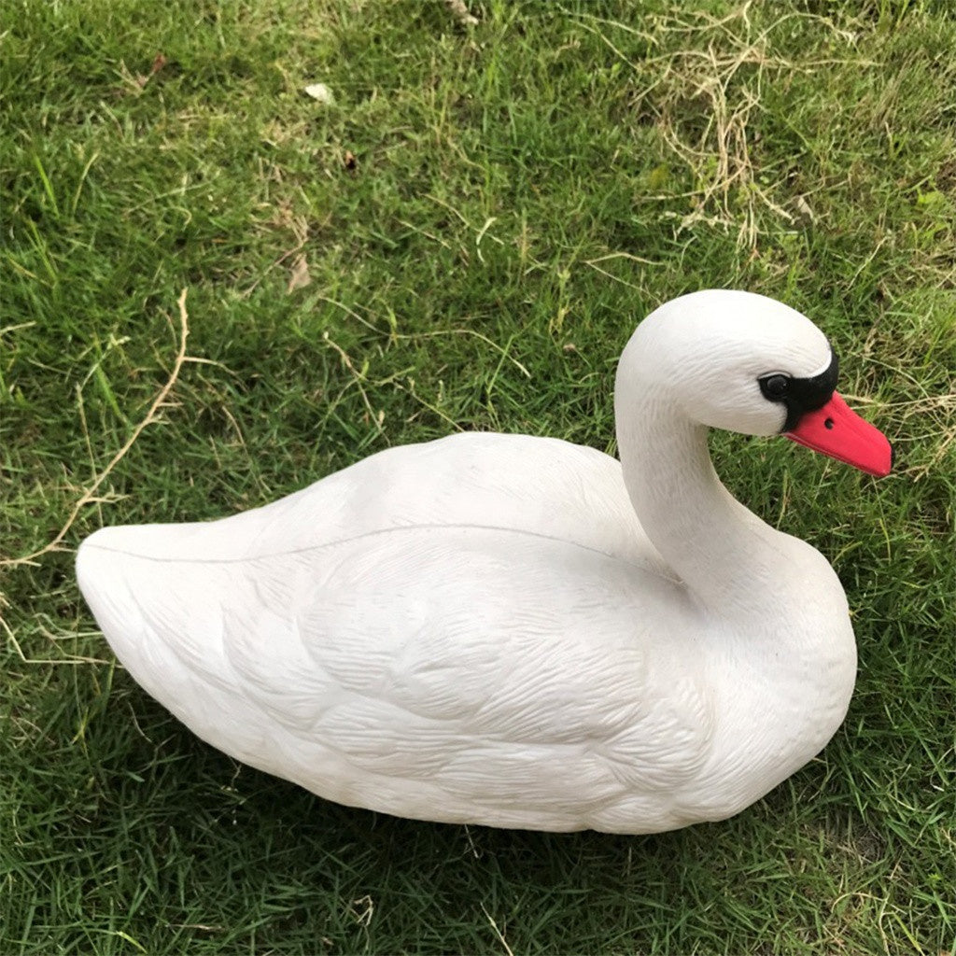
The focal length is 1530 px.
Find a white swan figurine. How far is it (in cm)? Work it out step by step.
Location: (524, 606)
Opposite edges: (140, 681), (885, 469)
Apparent size = √((885 - 140)² + (681 - 469)²) = 775 px
True size ≈ 44.0 cm
Depth = focal length × true size / apparent size = 1530 × 44.0 / 775 = 86.9 cm
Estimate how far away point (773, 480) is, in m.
1.118
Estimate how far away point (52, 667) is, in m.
1.085
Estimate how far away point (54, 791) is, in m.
1.043
